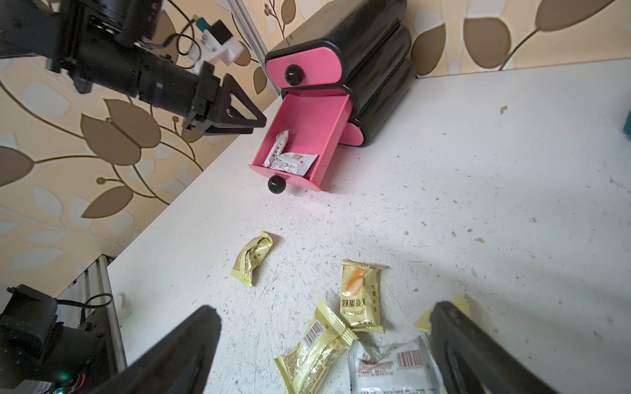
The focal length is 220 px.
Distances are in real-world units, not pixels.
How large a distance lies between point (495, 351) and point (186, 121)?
0.358m

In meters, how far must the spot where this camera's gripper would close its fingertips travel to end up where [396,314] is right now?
0.173

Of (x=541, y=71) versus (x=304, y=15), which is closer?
(x=541, y=71)

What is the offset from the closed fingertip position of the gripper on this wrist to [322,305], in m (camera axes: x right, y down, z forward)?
(0.003, 0.067, 0.153)

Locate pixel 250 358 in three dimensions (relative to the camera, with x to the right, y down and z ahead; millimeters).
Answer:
(-83, 184, 265)

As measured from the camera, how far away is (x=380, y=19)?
0.361 metres

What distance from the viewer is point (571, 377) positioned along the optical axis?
0.530ft

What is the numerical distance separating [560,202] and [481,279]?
0.118 meters

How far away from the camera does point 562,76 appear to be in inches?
13.28

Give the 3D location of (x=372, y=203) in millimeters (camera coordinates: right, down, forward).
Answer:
(80, 14, 333)

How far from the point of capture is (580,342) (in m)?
0.170

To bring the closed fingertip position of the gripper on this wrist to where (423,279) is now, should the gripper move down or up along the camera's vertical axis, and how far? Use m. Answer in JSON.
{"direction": "down", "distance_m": 0.037}

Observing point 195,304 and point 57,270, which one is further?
point 57,270

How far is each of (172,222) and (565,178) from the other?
0.719 meters

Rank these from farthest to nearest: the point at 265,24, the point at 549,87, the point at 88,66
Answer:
the point at 265,24 > the point at 549,87 > the point at 88,66

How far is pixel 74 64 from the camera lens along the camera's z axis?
9.31 inches

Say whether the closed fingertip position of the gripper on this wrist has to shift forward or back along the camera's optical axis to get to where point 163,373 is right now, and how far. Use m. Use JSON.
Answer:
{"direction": "back", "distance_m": 0.026}

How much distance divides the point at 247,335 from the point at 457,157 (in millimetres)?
370

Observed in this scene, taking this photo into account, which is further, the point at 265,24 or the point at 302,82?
the point at 265,24

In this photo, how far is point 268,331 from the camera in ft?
0.903

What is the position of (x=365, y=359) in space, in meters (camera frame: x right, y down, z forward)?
(0.043, 0.146, 0.208)

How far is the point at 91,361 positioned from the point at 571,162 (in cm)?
72.9

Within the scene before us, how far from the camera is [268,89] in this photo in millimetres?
832

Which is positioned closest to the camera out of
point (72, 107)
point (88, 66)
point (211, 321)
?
point (211, 321)

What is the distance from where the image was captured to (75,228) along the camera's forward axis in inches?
21.43

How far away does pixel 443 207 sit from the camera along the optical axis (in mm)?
283

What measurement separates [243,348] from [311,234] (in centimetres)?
16.2
